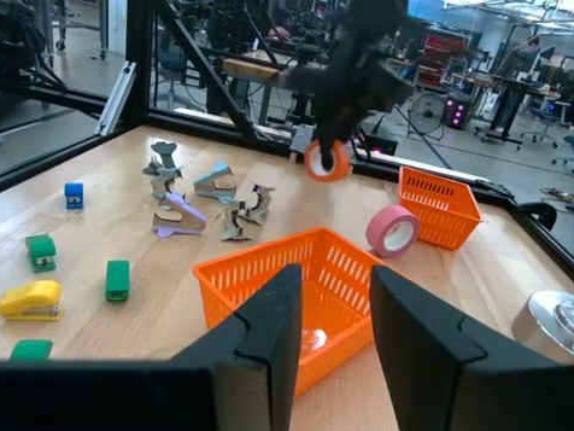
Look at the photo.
Input: Width of the pink tape roll please. (in meters) Reply in plain English.
Output: Roughly 0.06 m.
Input: Tell me the distance from the camera to the pink tape roll. (in meters) Reply in plain English.
Output: Approximately 0.45 m.
Input: distance from camera to the small orange basket seen at (451, 217) (meters)? Reply in plain English.
Output: It's roughly 0.51 m from the lens.
